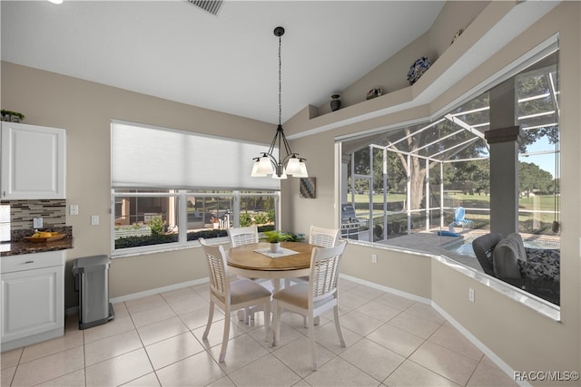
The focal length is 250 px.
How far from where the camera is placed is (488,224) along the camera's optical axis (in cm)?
238

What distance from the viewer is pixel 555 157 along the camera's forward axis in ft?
5.66

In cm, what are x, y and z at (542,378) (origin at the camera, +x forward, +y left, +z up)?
(168, -169, -124)

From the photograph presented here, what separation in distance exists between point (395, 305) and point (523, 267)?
60.0 inches

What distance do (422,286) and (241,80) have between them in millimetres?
3711

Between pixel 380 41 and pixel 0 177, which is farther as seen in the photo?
pixel 380 41

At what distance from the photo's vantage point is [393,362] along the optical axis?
2.09 m

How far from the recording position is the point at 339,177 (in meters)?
4.28

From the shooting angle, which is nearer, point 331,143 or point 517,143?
point 517,143

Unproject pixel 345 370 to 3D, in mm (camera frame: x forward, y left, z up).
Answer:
(2006, -439, -1413)

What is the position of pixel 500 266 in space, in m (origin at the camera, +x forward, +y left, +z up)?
(2.20, -1.84, -0.64)

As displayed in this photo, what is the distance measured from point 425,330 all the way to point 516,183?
165 cm

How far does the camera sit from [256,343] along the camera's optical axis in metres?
2.36

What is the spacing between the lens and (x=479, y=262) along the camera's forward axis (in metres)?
2.41

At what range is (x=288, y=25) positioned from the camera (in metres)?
2.78

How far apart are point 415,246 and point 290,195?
2436 millimetres

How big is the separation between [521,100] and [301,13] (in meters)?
2.18

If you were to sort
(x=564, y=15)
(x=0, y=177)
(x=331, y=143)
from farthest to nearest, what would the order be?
(x=331, y=143), (x=0, y=177), (x=564, y=15)

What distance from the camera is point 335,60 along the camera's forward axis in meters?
3.46

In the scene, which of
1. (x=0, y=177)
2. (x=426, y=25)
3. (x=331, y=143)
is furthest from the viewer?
(x=331, y=143)

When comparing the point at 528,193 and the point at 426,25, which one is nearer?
the point at 528,193

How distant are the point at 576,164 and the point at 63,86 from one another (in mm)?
4719

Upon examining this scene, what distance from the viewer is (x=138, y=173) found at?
11.3ft
